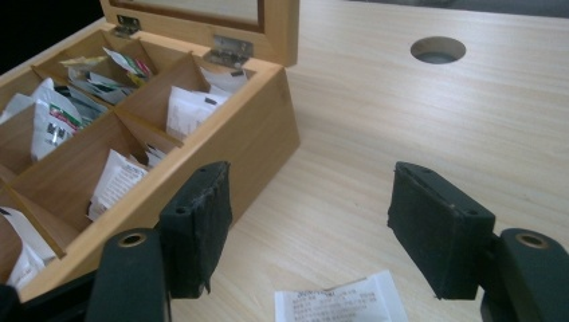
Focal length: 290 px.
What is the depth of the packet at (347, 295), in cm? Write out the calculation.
Actual size ≈ 6.9 cm
Endpoints: (274, 295), (399, 295)
Size in pixels = 399 − 274 = 125 px
Depth = focal length × actual size ÷ size in pixels = 290 × 6.9 ÷ 125 = 16.0 cm
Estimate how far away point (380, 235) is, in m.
0.181
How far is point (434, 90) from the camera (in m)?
0.252
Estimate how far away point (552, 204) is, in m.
0.174
